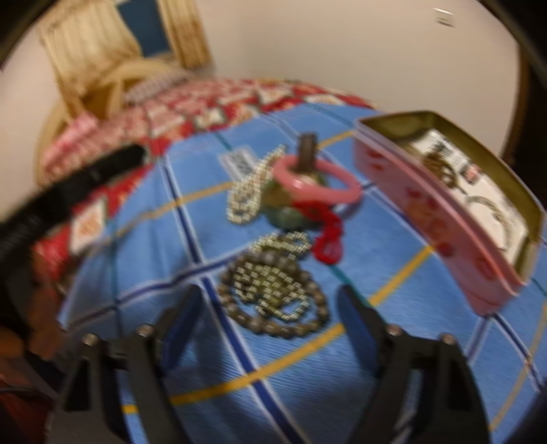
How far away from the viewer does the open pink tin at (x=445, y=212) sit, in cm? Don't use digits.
Ten centimetres

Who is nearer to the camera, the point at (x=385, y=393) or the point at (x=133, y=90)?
The point at (x=385, y=393)

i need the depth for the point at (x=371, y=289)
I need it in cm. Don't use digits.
Eleven centimetres

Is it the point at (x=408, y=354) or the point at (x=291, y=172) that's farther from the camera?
The point at (x=291, y=172)

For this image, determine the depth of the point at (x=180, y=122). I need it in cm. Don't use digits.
Thirty-six centimetres

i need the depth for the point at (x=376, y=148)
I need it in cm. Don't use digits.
Fifteen centimetres

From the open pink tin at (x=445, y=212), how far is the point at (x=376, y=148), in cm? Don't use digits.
Eight centimetres

